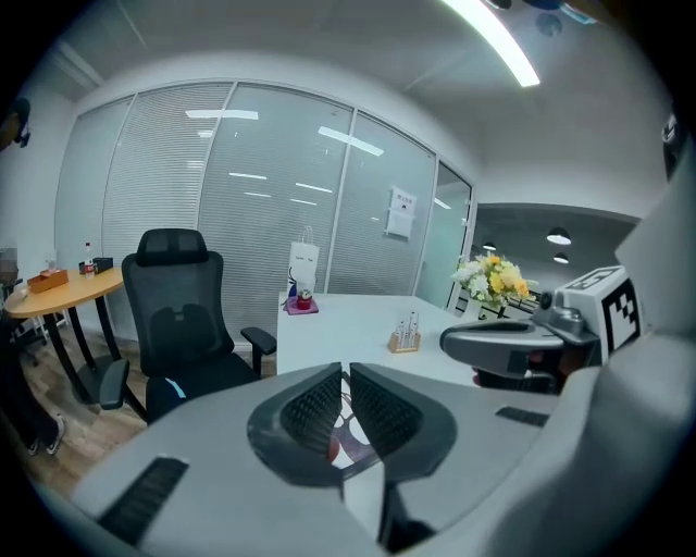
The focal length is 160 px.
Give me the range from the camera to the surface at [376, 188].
141.3 centimetres.
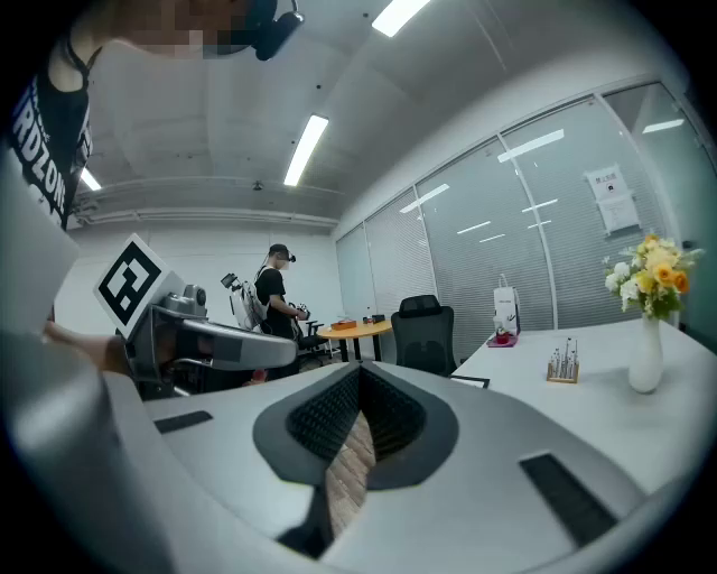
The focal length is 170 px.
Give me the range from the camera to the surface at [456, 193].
151.7 centimetres.
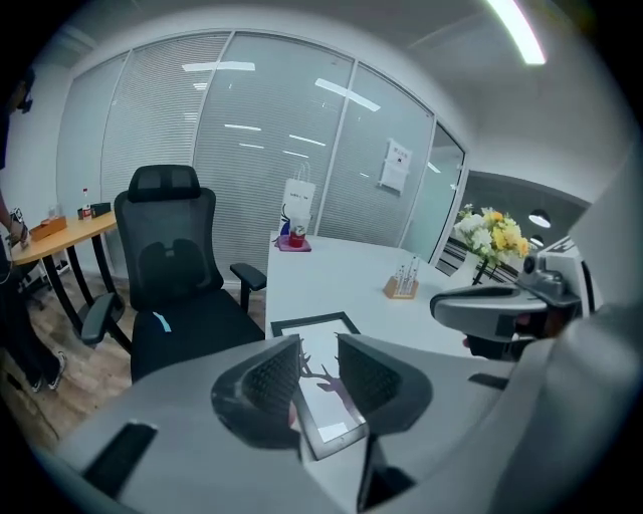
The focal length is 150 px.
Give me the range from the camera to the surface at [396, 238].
168.3 centimetres.
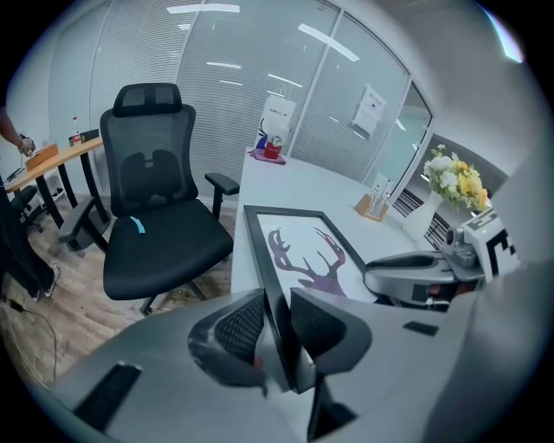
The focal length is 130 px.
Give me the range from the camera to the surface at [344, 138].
112.6 centimetres.
